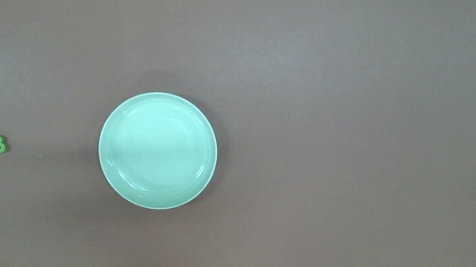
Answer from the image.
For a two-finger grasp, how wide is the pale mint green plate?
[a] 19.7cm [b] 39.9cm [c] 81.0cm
a
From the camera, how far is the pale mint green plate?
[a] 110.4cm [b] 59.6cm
b
